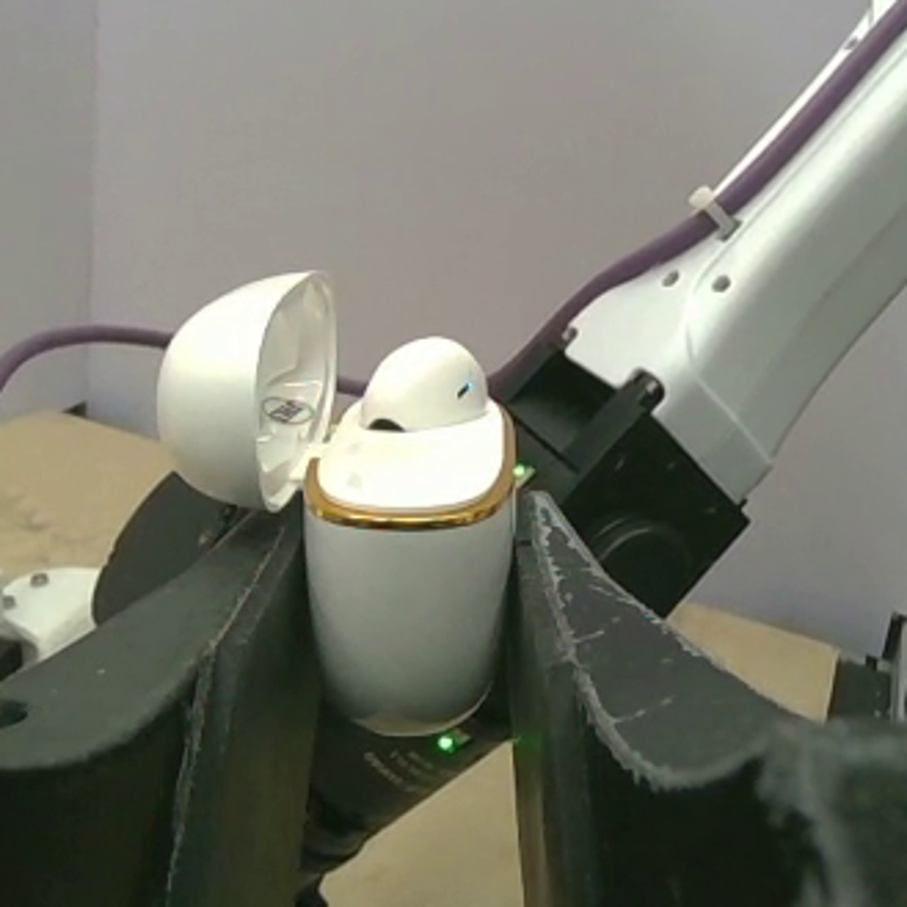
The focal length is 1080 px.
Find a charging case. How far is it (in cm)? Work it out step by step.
Position in the image: (406, 505)
Edge pixels: (240, 287), (492, 669)
Span in the image = √((492 - 240)² + (669 - 287)²) = 458 px
Physical span ≈ 4.9 cm
Depth = focal length × physical span / span in the image = 1080 × 4.9 / 458 = 11.6 cm
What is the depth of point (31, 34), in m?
0.870
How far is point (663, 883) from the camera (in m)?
0.048
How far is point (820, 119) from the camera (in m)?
0.321
